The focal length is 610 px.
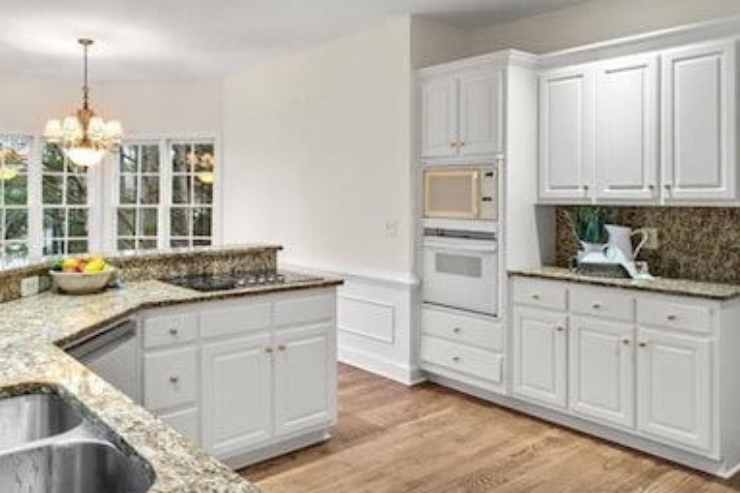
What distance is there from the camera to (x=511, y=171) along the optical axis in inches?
157

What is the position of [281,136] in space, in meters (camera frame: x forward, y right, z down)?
(5.59, -0.84, -1.03)

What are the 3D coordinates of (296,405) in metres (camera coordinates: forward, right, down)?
(3.28, -0.40, 0.83)

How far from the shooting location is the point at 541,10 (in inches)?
169

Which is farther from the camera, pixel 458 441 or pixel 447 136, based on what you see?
pixel 447 136

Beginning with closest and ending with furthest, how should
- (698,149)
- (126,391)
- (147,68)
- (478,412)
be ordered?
(126,391)
(698,149)
(478,412)
(147,68)

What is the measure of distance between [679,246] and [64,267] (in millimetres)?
3445

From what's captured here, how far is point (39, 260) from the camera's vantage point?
304 centimetres

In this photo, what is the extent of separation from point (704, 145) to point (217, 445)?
9.59ft

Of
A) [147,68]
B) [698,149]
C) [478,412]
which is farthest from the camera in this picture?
[147,68]

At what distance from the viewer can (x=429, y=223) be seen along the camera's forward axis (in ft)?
14.6

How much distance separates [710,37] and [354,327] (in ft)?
9.86

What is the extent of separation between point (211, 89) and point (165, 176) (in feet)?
3.56

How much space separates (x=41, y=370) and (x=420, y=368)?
3230 millimetres

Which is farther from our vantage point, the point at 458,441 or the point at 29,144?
the point at 29,144

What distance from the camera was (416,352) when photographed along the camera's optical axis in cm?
455

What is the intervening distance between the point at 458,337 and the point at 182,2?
2907 mm

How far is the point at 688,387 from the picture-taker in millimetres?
3344

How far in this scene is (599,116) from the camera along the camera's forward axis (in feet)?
12.4

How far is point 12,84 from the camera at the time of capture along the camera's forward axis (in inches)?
225

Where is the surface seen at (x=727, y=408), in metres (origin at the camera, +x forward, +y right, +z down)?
(3.32, 1.73, 0.78)

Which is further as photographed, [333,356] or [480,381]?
[480,381]

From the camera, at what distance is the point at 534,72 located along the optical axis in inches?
161
